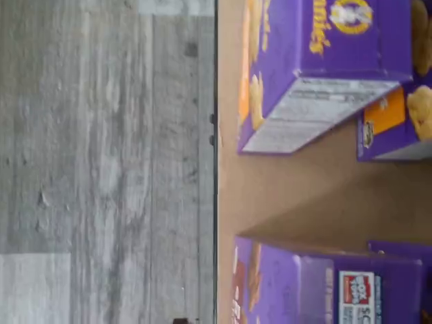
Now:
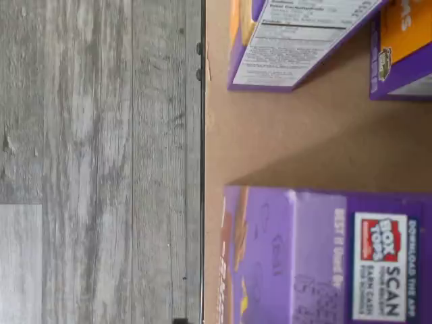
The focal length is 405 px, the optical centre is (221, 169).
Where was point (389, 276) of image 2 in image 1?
[363, 314]
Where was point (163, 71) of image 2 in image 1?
[179, 135]
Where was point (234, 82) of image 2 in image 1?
[243, 149]
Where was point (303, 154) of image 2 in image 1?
[302, 208]
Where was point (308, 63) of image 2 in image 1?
[304, 139]
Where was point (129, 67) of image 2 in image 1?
[150, 132]
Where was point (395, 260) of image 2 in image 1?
[367, 303]
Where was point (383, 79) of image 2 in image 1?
[367, 146]
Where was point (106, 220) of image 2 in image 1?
[128, 266]
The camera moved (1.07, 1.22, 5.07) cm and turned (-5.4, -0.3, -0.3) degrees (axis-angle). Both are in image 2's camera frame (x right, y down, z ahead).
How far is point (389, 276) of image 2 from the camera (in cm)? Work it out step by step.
Same point in image 1: (363, 314)
Lens distortion: small
Corrected for the turn = (363, 314) rotated by (5.4, 0.3, 0.3) degrees = (361, 273)
Disparity in x = 361 - 389 = -28 px
Pixels from centre = 361 - 221 = 140 px
Depth = (focal length * move right - pixels from centre * move ahead) / disparity = (405 * 1.07 - 140 * 5.07) / (-28) = (433.35 - 709.8) / (-28) = -276.45 / (-28) = 9.9 cm
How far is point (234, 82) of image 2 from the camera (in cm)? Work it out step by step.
Same point in image 1: (243, 149)
Lens distortion: small
Corrected for the turn = (243, 149) rotated by (5.4, 0.3, 0.3) degrees = (246, 111)
Disparity in y = 111 - 82 = 29 px
Pixels from centre = 111 - 169 = -58 px
Depth = (focal length * move down - pixels from centre * move ahead) / disparity = (405 * 1.22 - (-58) * 5.07) / 29 = (494.1 - (-294.06)) / 29 = 788.16 / 29 = 27.2 cm
